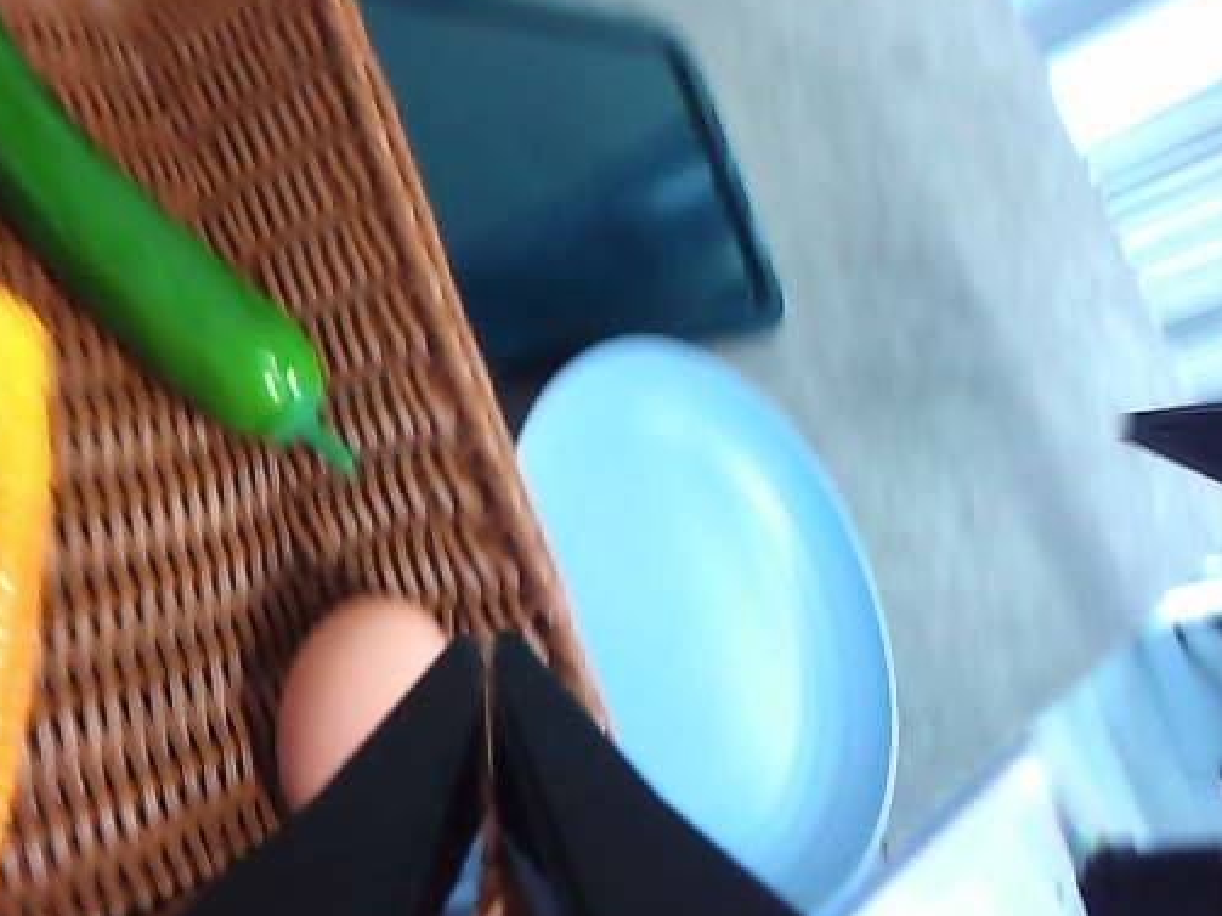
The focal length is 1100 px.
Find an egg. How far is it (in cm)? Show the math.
Location: (368, 649)
Opposite edges: (277, 756), (410, 604)
Apparent size = √((410 − 277)² + (756 − 604)²) = 202 px
Actual size ≈ 4.6 cm
Depth = focal length × actual size / apparent size = 1100 × 4.6 / 202 = 25.0 cm
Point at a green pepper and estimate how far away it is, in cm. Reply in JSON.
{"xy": [137, 268], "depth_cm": 26.1}
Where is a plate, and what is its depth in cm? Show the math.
Location: (703, 540)
Opposite edges: (632, 338), (835, 915)
Apparent size = √((835 − 632)² + (915 − 338)²) = 612 px
Actual size ≈ 22.1 cm
Depth = focal length × actual size / apparent size = 1100 × 22.1 / 612 = 39.7 cm
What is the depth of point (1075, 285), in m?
0.806
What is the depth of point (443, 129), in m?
0.402
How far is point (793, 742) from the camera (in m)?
0.419
